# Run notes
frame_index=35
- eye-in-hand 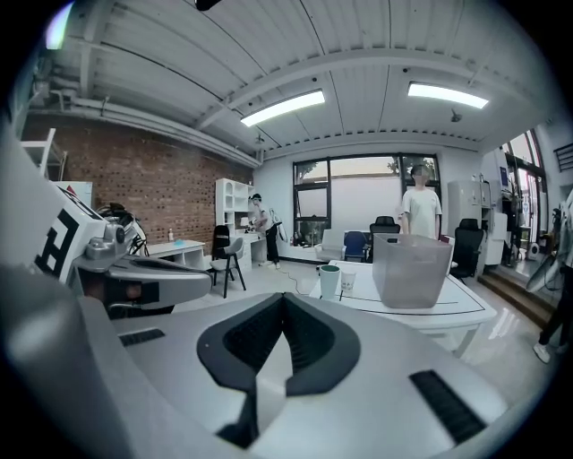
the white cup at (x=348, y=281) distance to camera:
0.52 meters
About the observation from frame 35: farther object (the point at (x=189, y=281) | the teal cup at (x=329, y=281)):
The teal cup at (x=329, y=281)
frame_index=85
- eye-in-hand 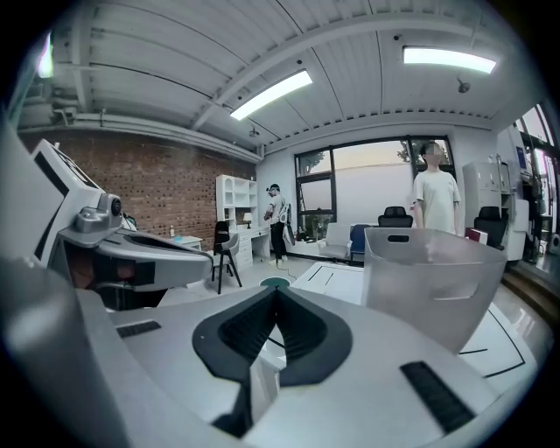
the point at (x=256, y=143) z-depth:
3.08 meters
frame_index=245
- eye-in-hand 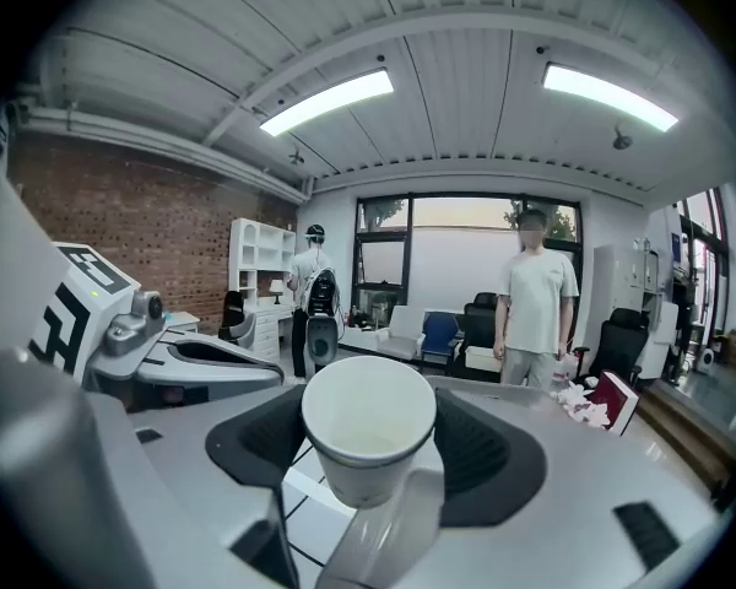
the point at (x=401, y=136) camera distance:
1.76 meters
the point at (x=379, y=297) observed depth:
3.01 meters
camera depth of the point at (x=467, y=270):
2.40 meters
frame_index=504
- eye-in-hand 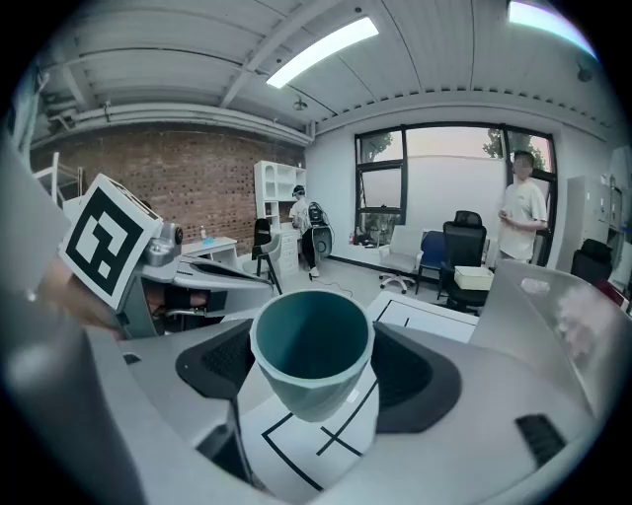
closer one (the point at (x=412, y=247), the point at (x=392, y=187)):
The point at (x=412, y=247)
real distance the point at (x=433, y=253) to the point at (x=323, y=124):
3.01 meters
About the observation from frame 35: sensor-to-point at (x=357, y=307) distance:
0.40 meters
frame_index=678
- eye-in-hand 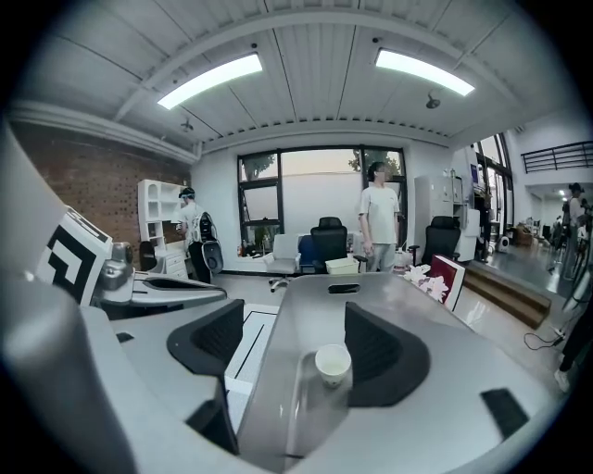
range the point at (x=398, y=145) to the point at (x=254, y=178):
3.09 meters
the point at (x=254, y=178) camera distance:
2.80 meters
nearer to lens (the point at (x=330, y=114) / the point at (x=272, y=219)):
The point at (x=330, y=114)
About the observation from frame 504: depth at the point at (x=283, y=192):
2.63 meters
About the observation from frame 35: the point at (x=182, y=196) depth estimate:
1.98 meters
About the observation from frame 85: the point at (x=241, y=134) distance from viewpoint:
2.57 meters
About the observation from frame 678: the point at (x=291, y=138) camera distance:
2.28 meters
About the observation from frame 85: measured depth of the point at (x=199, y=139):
1.95 meters
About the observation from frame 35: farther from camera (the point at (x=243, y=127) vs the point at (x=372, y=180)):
The point at (x=372, y=180)
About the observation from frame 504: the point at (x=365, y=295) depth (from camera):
1.83 meters
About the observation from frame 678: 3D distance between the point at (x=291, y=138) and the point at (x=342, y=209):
1.66 meters
